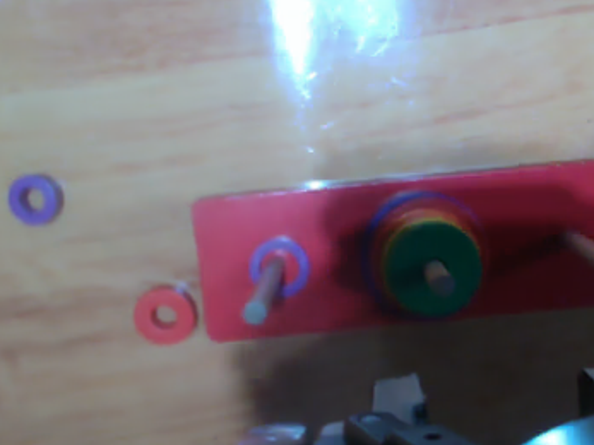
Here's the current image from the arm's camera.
Query: What's the distance to the point at [288, 185] from the camera position?
Result: 31.7cm
Query: So how far away from us is the point at [548, 77] in this picture?
Result: 30.4cm
Query: If I'm looking through this camera, how far away is the point at [285, 336]?
Result: 32.3cm
